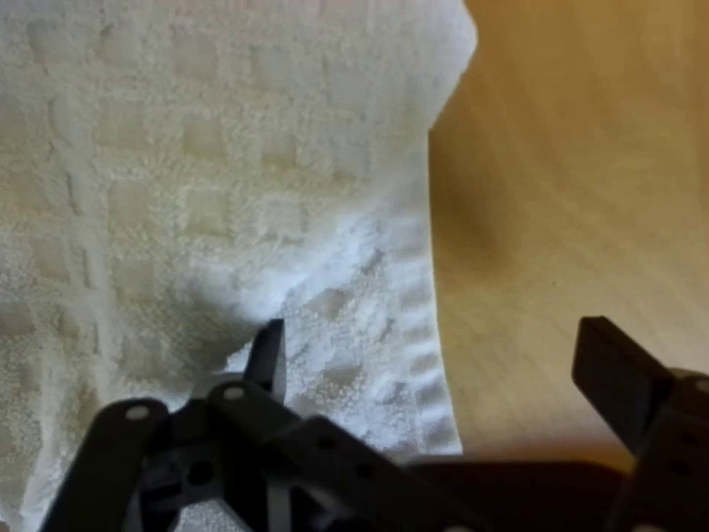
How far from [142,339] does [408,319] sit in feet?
0.263

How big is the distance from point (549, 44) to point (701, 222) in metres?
0.075

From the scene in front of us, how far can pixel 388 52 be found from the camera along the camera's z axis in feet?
0.409

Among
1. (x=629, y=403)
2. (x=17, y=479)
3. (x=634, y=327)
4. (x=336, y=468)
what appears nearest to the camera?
(x=336, y=468)

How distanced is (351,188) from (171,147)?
4.5cm

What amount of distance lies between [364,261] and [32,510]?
12.9 cm

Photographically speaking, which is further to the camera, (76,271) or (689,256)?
(689,256)

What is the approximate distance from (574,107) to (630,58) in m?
0.020

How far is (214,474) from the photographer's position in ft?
0.373

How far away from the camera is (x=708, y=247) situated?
17.7 cm

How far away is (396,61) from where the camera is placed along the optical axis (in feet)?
0.412

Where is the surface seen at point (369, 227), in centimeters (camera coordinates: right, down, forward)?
(0.4, -1.2, 16.2)

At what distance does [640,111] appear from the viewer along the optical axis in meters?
0.164

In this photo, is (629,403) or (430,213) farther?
(430,213)

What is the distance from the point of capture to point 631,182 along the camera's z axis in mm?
170

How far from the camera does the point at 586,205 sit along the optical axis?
0.564 feet

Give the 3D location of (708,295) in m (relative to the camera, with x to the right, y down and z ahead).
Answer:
(0.116, 0.010, 0.182)

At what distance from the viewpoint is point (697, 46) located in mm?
159

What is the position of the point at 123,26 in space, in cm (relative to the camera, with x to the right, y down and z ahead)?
(-5.4, -5.6, 12.4)

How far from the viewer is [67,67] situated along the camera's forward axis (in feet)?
0.421

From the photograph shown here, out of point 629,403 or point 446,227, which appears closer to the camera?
point 629,403

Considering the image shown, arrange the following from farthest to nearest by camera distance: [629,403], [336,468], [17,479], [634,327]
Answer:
[634,327], [17,479], [629,403], [336,468]

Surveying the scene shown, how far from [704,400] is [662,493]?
44mm
